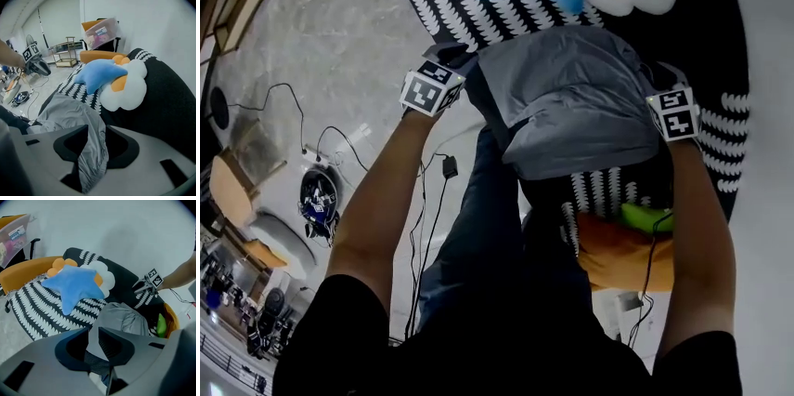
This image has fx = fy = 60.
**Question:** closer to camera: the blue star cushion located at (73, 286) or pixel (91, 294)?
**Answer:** The blue star cushion located at (73, 286).

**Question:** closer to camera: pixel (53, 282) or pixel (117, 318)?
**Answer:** Pixel (53, 282).

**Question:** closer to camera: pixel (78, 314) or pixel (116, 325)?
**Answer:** Pixel (78, 314).

